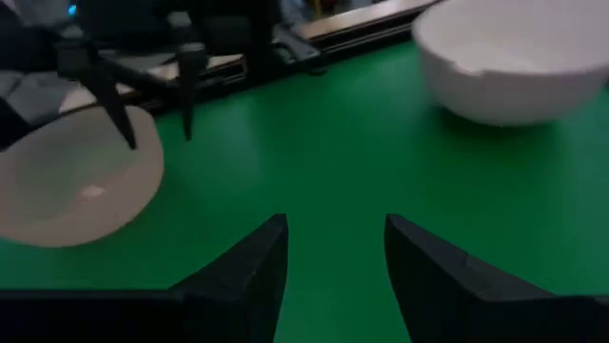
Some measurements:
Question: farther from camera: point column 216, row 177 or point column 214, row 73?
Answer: Point column 214, row 73 sits farther back.

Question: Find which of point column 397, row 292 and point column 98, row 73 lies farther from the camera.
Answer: Point column 98, row 73 lies farther out.

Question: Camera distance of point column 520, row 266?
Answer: 23.1 cm.

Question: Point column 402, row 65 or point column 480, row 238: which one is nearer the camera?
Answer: It's point column 480, row 238.

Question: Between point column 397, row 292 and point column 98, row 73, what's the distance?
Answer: Roughly 27.3 cm in a straight line.

